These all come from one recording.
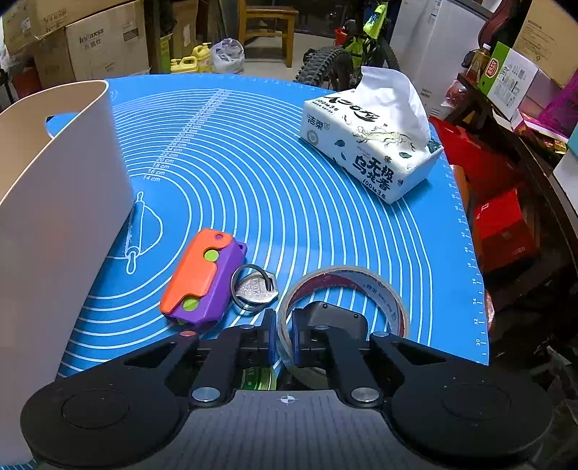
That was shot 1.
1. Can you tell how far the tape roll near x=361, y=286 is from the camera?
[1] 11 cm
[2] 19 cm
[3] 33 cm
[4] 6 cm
2
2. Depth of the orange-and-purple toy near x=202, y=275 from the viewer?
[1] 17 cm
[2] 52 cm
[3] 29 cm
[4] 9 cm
1
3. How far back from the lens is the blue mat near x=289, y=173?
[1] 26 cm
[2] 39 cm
1
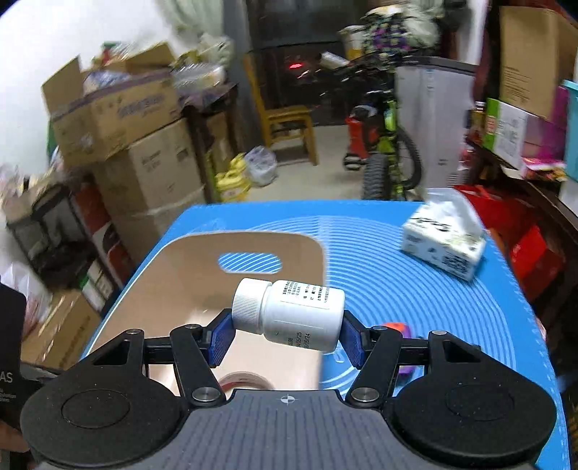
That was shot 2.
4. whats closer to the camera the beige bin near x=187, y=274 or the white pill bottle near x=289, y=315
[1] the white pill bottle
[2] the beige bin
1
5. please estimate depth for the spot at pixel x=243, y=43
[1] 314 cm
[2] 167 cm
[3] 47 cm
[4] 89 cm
2
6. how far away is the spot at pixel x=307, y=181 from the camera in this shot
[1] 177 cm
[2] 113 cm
1
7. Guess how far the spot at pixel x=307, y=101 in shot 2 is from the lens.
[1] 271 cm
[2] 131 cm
1
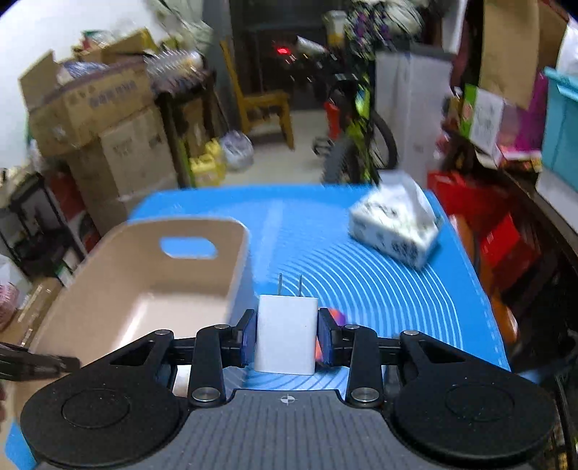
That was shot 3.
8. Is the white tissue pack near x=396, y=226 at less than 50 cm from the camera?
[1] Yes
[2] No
1
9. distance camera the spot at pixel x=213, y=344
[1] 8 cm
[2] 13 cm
1
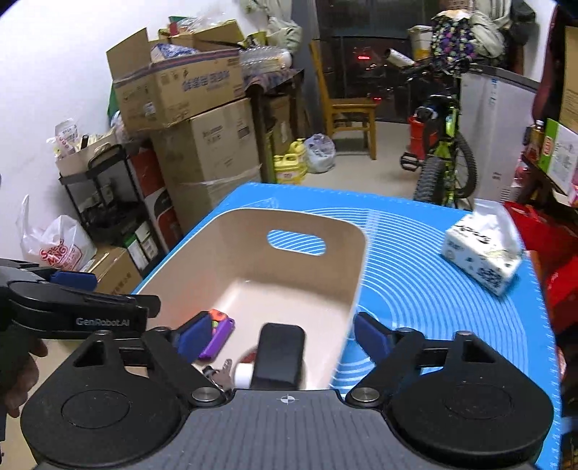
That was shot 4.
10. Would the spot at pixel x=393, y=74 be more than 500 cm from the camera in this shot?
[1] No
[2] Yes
1
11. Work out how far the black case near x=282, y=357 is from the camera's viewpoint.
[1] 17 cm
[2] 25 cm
2
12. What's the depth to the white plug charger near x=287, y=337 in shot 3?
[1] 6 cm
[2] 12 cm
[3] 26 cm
2
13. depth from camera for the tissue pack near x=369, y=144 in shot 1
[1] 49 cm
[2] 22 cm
2
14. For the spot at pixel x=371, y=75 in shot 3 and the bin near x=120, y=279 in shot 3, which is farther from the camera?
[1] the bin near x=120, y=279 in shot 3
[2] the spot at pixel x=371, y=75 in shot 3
2
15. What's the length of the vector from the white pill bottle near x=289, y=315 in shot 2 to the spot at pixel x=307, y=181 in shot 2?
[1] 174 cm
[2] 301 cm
1
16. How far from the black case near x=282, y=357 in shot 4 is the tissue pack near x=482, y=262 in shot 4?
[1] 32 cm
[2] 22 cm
1
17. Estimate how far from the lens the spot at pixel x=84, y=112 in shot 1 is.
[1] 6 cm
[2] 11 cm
2
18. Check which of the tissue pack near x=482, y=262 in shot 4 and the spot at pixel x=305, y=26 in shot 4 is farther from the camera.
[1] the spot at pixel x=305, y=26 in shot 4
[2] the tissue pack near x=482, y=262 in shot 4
1
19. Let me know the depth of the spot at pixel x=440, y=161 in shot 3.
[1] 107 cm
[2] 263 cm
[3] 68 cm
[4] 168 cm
1
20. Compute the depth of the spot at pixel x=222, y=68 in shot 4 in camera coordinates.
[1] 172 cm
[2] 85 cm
2
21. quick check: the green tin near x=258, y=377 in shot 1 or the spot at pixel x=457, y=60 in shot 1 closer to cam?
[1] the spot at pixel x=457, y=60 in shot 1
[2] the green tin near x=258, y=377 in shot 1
2
